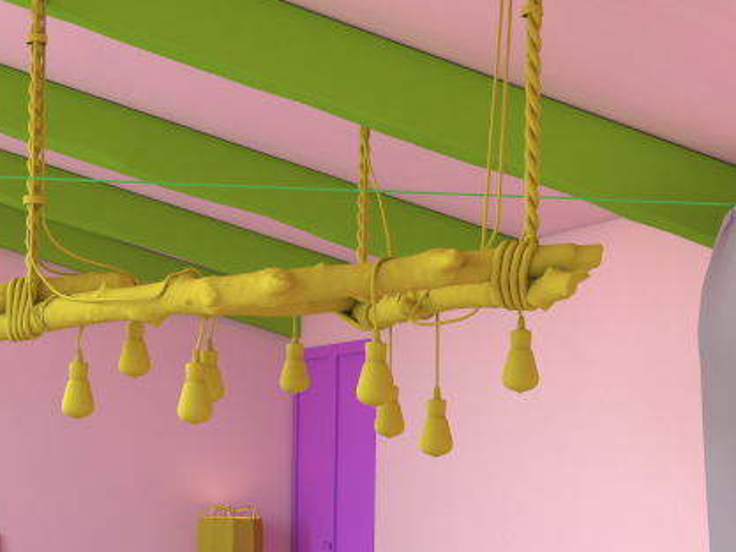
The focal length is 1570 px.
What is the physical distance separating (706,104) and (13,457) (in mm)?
6424

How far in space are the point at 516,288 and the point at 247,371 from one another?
270 inches

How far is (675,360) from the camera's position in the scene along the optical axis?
6.34 m

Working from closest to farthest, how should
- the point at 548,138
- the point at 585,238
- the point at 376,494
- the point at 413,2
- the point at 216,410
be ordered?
1. the point at 413,2
2. the point at 548,138
3. the point at 585,238
4. the point at 376,494
5. the point at 216,410

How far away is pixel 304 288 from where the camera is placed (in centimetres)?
426

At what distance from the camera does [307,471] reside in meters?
10.7

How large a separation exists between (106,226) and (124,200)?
0.18 meters

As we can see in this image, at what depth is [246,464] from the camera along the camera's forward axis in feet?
35.7

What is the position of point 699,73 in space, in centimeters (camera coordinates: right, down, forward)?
(100, -61, 497)

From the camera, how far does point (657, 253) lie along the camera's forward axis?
21.4 ft

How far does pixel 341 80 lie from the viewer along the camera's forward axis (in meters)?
5.26

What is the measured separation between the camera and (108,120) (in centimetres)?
702

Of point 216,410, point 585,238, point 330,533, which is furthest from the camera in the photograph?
point 216,410

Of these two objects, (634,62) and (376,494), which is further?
(376,494)

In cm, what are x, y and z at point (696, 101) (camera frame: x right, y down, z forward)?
(104, -55, 521)

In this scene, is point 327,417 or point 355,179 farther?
point 327,417

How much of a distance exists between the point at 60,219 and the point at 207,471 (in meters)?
2.71

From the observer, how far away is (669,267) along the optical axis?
6421 millimetres

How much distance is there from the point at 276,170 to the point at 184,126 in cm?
47

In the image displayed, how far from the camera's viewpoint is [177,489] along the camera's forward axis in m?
10.7

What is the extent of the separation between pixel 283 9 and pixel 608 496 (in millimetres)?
2722

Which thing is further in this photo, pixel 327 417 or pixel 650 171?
pixel 327 417

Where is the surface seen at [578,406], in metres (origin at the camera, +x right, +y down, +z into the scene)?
(0.93, 0.59, 7.08)
